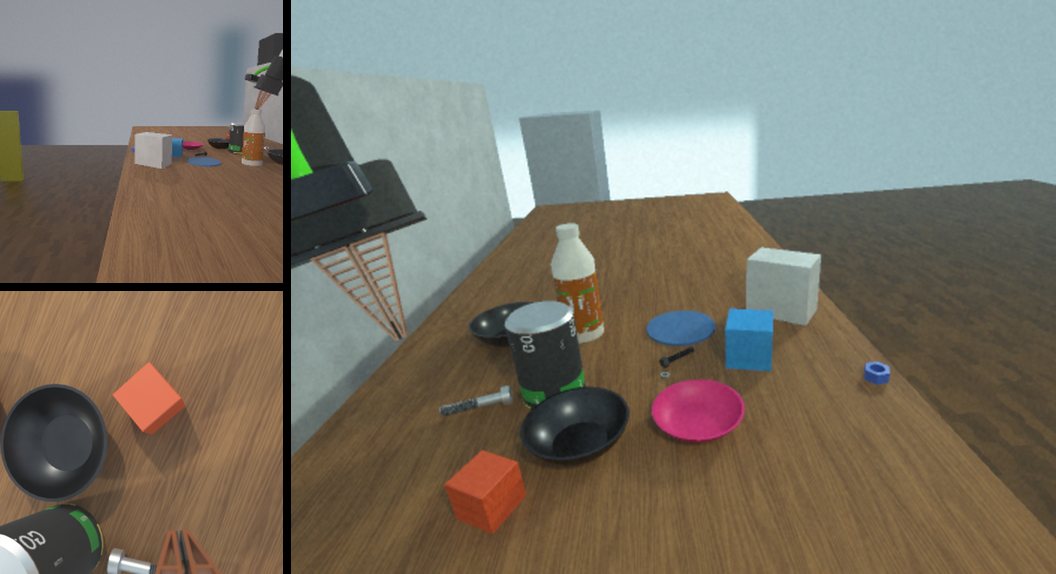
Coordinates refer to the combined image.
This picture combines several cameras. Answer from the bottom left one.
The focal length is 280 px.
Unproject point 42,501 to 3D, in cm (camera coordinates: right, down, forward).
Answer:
(-10.2, 7.1, 29.0)

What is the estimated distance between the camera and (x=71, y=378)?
29.1 cm

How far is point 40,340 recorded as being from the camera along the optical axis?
11.90 inches

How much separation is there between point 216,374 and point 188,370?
0.084ft

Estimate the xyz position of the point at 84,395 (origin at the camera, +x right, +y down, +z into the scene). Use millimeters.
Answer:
(-51, -33, 252)

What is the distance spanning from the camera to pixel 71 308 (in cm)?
29.6

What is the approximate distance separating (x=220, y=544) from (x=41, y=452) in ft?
0.633

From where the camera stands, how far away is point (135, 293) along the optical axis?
28.1 centimetres

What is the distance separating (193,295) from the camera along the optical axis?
26.8cm

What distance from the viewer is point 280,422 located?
0.799 ft

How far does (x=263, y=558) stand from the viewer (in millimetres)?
240

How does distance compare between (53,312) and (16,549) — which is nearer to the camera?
(16,549)

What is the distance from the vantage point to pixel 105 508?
274 millimetres

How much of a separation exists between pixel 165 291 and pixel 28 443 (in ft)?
0.665

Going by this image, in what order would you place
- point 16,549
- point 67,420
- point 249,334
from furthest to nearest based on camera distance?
point 67,420 > point 249,334 > point 16,549

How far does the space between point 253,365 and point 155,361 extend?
0.292ft
